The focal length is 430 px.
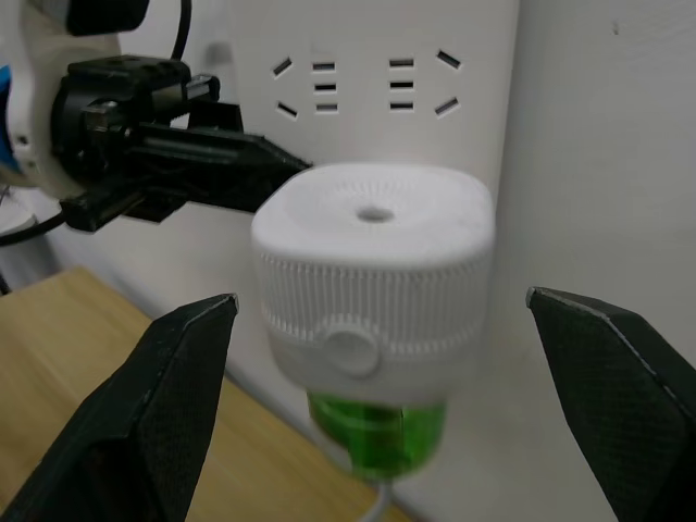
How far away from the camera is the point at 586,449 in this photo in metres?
0.080

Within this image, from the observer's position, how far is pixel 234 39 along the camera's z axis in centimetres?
13.4

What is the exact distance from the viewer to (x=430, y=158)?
136 millimetres

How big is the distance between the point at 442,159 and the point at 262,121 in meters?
0.062

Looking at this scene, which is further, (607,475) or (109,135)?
(109,135)

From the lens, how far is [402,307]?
0.089m

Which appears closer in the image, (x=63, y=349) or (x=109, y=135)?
(x=109, y=135)

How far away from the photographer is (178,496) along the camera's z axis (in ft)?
0.226

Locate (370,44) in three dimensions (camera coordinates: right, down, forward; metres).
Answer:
(0.006, -0.066, 0.125)

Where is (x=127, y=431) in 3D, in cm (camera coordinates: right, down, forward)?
(-3.0, 2.3, 5.6)

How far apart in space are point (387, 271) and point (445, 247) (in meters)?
0.013

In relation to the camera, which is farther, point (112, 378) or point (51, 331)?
point (51, 331)

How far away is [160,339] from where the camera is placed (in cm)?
7.4

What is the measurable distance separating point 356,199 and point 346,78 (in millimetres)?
44

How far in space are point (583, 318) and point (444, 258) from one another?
2.9cm

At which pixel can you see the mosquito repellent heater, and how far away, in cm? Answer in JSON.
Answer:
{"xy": [374, 277], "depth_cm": 8.6}

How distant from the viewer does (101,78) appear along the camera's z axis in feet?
0.484

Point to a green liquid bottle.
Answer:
(376, 434)

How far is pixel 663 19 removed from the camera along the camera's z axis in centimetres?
13.1
